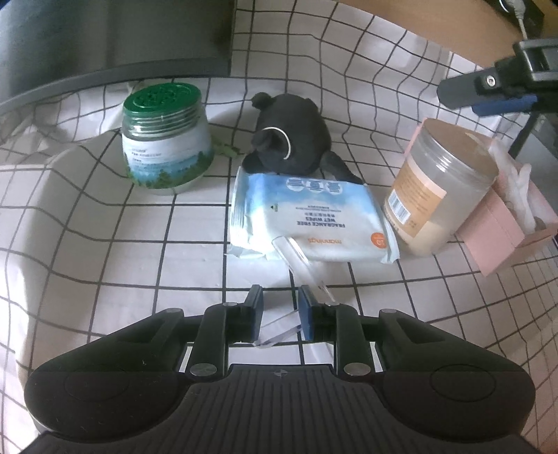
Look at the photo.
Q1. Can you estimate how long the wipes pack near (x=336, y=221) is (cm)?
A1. Around 13.4 cm.

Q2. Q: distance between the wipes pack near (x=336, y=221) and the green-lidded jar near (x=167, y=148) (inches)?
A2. Around 5.7 in.

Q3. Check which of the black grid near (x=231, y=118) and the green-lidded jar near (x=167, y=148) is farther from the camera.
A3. The black grid.

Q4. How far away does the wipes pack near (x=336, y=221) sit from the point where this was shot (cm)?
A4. Around 20.9 cm.

